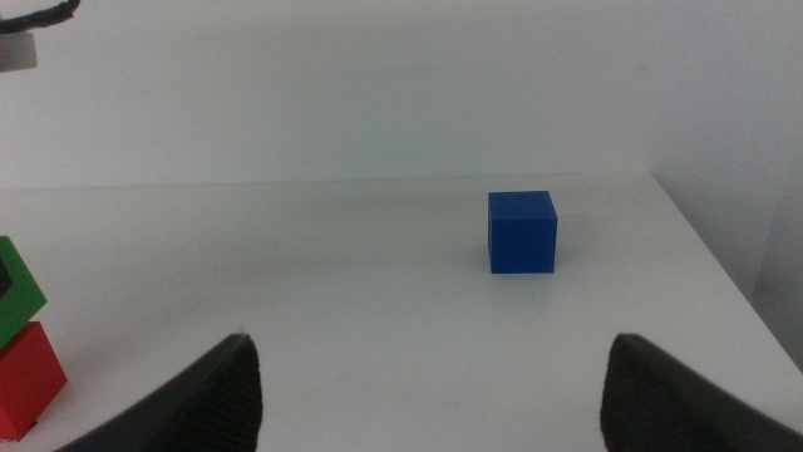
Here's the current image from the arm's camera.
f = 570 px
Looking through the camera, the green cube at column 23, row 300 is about thirty-three centimetres away.
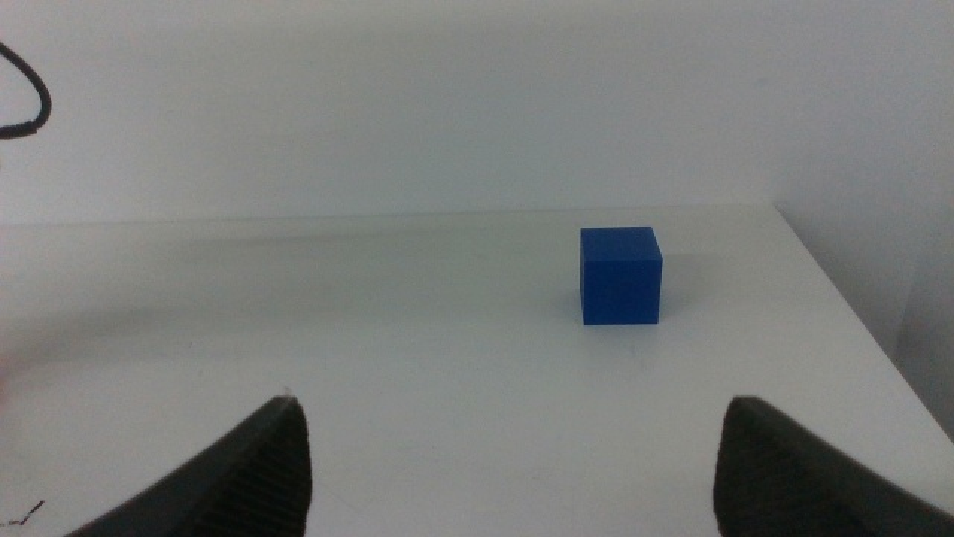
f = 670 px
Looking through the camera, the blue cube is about forty-three centimetres away.
